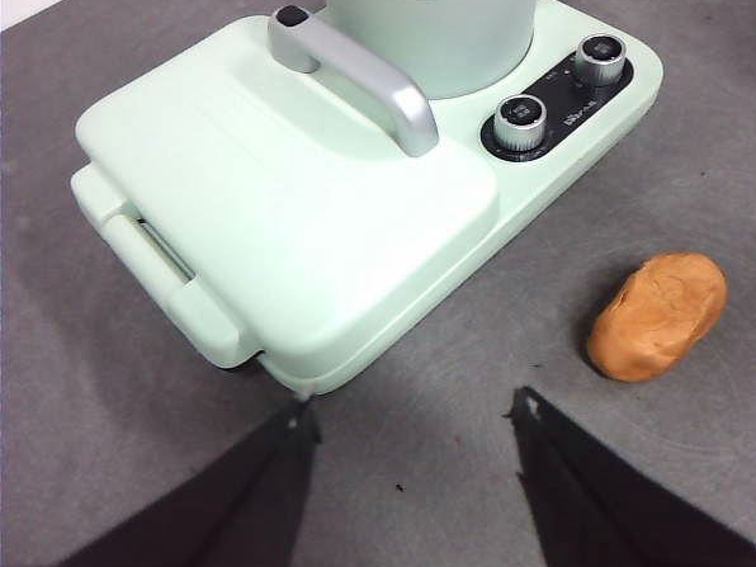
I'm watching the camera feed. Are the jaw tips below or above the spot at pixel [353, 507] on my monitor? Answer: Above
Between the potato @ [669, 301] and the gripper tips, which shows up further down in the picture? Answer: The gripper tips
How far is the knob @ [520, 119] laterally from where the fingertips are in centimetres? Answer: Right by 6.6 centimeters
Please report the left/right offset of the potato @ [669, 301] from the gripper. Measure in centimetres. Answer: Right by 14.2 centimeters
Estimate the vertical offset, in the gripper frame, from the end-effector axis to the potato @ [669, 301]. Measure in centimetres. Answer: Down by 6.0 centimeters
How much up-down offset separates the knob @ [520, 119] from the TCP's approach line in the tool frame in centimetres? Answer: Up by 3.1 centimeters
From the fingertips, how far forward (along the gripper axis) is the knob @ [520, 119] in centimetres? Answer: 27.5 centimeters
